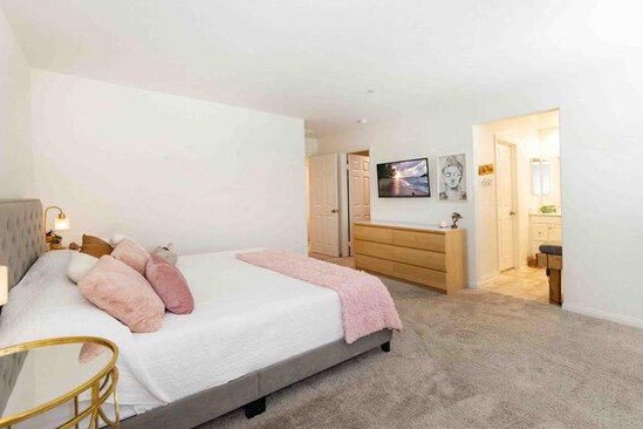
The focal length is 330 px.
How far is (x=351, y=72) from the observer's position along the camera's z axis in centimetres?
308

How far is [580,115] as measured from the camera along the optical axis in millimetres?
3168

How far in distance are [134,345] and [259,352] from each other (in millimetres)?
636

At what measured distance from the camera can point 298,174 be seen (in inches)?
196

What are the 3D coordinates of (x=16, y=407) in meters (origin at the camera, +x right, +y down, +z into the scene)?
(-1.00, 0.63, 1.09)

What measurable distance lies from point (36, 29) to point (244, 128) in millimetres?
2332

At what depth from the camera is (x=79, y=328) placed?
4.58ft

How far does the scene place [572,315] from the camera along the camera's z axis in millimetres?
3200

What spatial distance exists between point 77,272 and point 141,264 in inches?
14.3

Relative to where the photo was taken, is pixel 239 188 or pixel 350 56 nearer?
pixel 350 56

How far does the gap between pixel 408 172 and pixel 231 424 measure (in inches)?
155

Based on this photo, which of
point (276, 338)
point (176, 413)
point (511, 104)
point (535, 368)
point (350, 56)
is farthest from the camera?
point (511, 104)

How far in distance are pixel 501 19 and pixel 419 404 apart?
2528 millimetres

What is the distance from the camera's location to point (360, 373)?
7.41ft

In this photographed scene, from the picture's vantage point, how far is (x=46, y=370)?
1.16 metres

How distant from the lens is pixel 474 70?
310cm

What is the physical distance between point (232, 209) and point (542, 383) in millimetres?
3587

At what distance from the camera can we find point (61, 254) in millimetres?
2298

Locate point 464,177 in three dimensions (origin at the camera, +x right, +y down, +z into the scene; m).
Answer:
(1.84, -0.48, 4.19)

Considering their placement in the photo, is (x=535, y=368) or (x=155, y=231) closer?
(x=535, y=368)

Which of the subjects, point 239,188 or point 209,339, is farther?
point 239,188

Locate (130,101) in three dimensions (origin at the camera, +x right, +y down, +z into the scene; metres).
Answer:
(-2.06, -1.23, 3.49)

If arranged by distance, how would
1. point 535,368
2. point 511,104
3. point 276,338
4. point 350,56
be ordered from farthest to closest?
point 511,104 > point 350,56 > point 535,368 > point 276,338
